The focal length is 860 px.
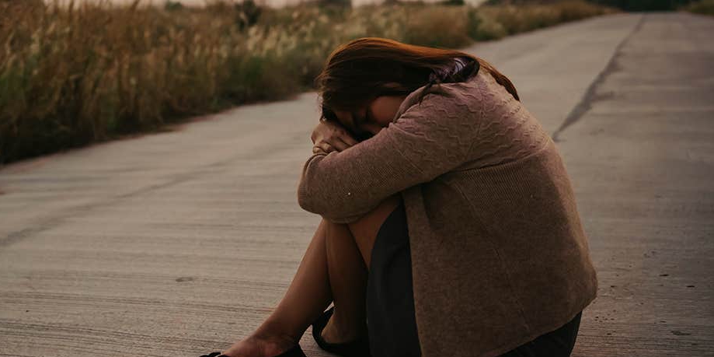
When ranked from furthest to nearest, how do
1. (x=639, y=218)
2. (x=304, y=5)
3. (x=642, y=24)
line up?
1. (x=642, y=24)
2. (x=304, y=5)
3. (x=639, y=218)

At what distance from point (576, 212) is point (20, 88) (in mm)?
5789

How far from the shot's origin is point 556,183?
2.27 m

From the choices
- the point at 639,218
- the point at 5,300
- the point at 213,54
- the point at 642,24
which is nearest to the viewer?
the point at 5,300

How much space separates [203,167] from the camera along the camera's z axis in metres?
6.39

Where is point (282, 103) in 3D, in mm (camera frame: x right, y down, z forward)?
(-919, -920, 10584)

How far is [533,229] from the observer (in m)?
2.22

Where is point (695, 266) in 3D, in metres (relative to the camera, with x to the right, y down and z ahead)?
(1.37, 0.35, 3.46)

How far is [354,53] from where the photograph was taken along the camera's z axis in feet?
7.64

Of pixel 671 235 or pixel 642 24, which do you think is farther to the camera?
pixel 642 24

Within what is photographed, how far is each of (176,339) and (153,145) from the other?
4.91m

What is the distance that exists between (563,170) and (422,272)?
52 centimetres

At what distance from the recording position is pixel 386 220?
2.29m

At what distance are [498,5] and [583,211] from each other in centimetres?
3015

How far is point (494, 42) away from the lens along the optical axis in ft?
69.6

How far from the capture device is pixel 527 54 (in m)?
16.1

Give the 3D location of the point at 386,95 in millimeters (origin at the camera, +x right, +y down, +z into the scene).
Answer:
(81, -228, 2349)

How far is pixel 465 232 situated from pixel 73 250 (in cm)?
257

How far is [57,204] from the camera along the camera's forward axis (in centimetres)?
528

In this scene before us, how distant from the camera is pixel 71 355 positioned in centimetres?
280

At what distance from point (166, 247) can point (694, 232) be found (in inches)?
97.9

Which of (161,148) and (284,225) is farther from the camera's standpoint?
(161,148)

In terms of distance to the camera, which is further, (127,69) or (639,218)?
(127,69)
